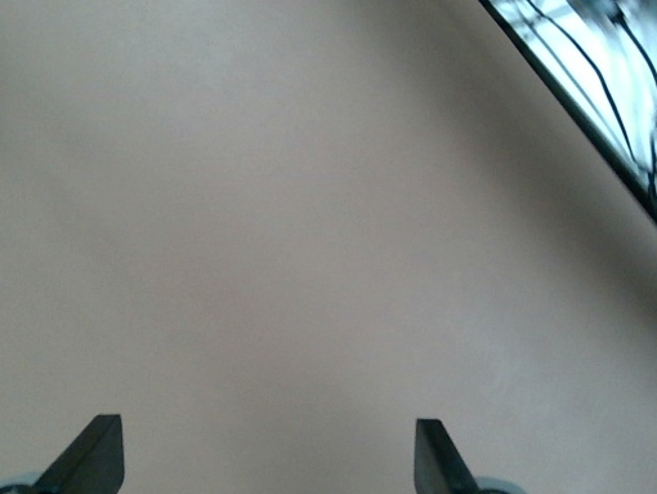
Point column 558, row 475 sits 610 mm from the camera.
From the viewpoint of this photo, point column 112, row 107 is 534 mm away.
Point column 436, row 277 has a depth from the camera of 580 mm.
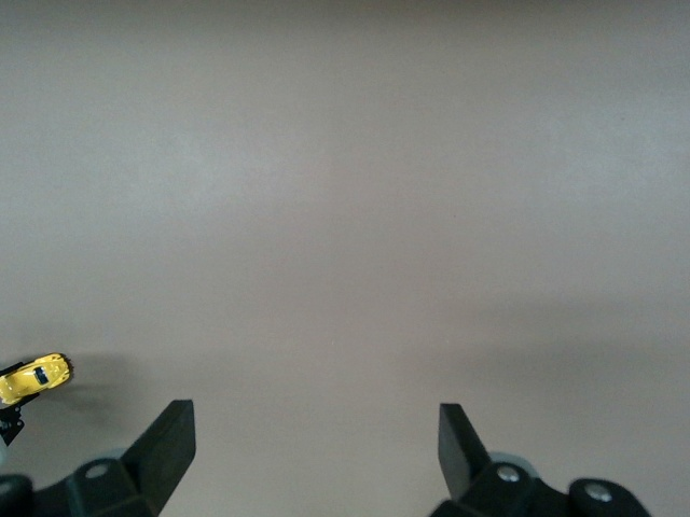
Point column 188, row 274 sits 585 mm from the camera.
From the viewpoint of this photo, point column 508, row 293 is 563 mm away.
Point column 409, row 84 has a depth from the camera of 543 mm.
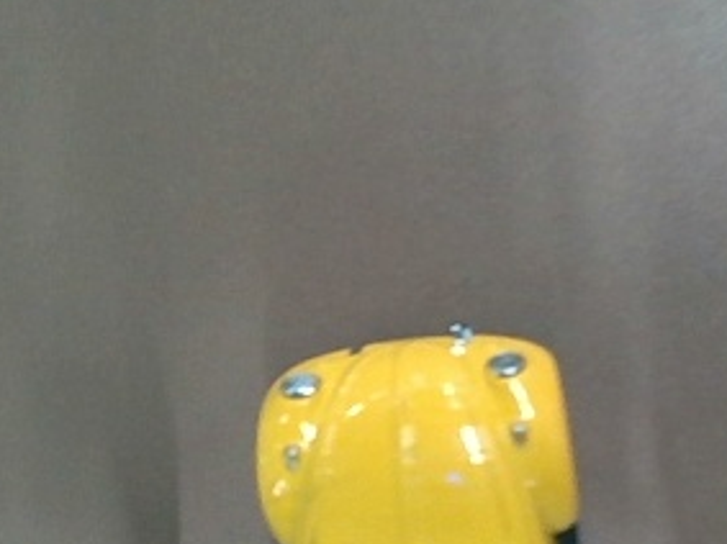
Point column 366, row 504 sits 134 mm from the camera.
From the viewpoint of this photo, point column 214, row 404 is 170 mm away.
Point column 512, row 21 has a depth from the camera of 159 mm.
